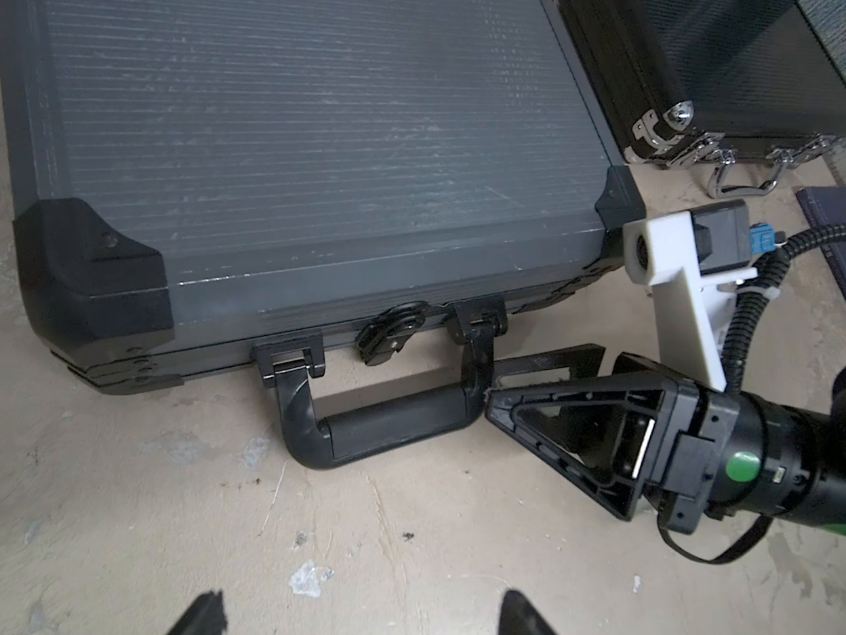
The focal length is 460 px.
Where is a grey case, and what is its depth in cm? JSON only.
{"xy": [309, 141], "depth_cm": 20.2}
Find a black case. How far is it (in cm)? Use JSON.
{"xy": [716, 79], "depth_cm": 40.4}
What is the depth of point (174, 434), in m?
0.243
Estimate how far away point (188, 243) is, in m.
0.173
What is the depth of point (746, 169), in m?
0.483
